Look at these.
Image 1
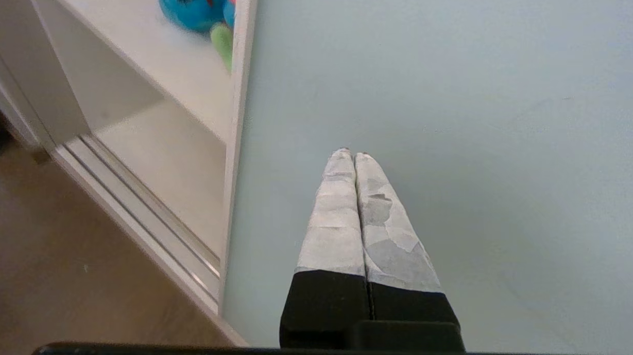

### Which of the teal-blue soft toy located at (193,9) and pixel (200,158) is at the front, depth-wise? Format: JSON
{"answer": "teal-blue soft toy located at (193,9)"}

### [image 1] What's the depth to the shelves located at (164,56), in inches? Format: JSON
{"answer_in": 20.9}

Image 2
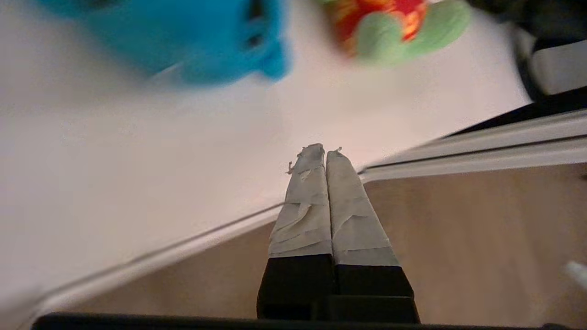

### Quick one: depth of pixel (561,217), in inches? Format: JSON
{"answer_in": 57.6}

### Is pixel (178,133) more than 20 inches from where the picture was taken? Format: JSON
{"answer": false}

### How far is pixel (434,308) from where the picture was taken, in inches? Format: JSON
{"answer_in": 40.0}

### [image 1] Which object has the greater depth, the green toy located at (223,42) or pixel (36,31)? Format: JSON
{"answer": "pixel (36,31)"}

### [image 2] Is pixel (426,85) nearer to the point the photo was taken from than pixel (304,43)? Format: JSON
{"answer": false}

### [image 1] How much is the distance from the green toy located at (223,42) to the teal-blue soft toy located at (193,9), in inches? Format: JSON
{"answer_in": 3.8}

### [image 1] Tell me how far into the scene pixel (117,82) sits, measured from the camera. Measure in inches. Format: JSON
{"answer_in": 34.8}

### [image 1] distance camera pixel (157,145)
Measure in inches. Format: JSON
{"answer_in": 38.5}

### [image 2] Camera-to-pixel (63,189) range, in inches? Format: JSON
{"answer_in": 7.1}

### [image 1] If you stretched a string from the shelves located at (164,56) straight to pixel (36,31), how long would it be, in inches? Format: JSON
{"answer_in": 15.1}

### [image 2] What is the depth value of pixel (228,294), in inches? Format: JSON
{"answer_in": 29.2}

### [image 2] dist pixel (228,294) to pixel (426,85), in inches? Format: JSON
{"answer_in": 25.8}

